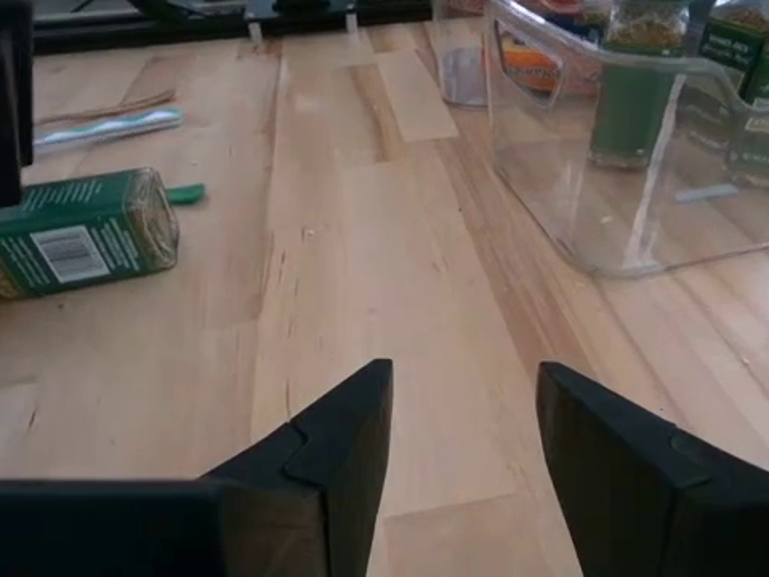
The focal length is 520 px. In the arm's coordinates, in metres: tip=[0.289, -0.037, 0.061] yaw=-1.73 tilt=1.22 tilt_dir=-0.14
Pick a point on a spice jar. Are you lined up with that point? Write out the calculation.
Spice jar: pixel (648, 24)
Going straight down, the gripper lands at: (468, 540)
Offset right in the image ≈ 0.093 m
Offset up in the image ≈ 0.191 m
Image right, in the arm's axes = (cos(yaw), sin(yaw)) = (cos(-1.73), sin(-1.73)) = (-0.159, -0.987)
Image up, in the arm's axes = (-sin(yaw), cos(yaw)) = (0.987, -0.159)
Move = offset right × image right + offset up × image up = 0.093 × (-0.159, -0.987) + 0.191 × (0.987, -0.159) = (0.174, -0.122) m
Target = tip + move = (0.289, -0.037) + (0.174, -0.122) = (0.463, -0.159) m
Distance to move = √(0.174² + (-0.122)²) = 0.213 m
Lined up (within 0.02 m)? 0.213 ≥ 0.02, so no
